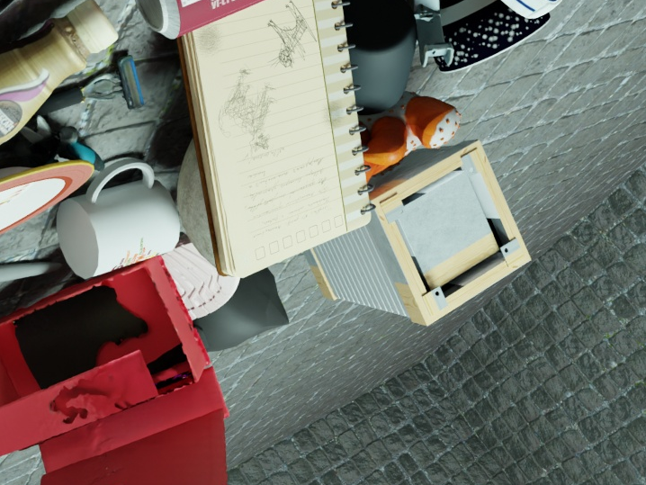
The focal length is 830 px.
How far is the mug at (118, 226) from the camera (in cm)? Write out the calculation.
Edge pixels: (57, 239), (173, 200)
Real size: about 11.3 cm
Size in the image = sqrt((173 - 57)^2 + (239 - 200)^2) = 122 px
Distance = focal length * real size / size in the image = 830 * 11.3 / 122 = 76.9 cm
